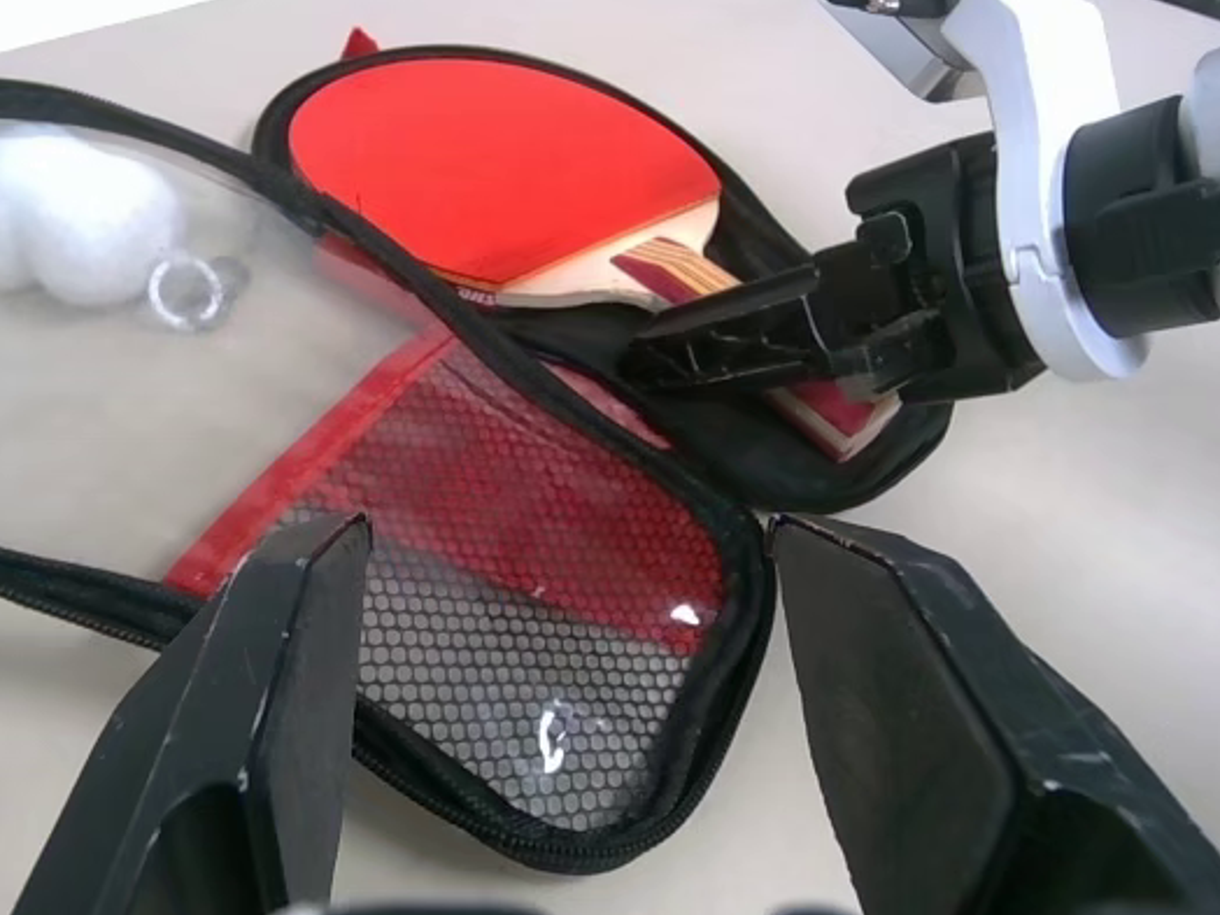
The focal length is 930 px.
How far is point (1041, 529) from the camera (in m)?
0.249
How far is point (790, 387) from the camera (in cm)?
26.1
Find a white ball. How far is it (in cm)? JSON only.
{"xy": [59, 227], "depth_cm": 26.6}
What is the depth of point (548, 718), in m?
0.198
